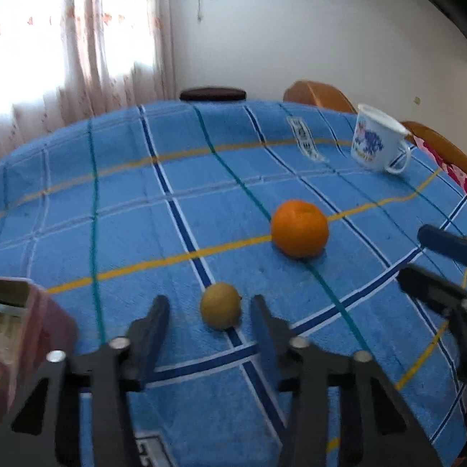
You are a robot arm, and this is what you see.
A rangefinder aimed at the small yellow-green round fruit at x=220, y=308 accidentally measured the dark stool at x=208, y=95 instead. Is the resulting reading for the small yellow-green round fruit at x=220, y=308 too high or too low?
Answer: Too high.
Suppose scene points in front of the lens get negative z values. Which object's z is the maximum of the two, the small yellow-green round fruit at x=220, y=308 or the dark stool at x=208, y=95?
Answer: The small yellow-green round fruit.
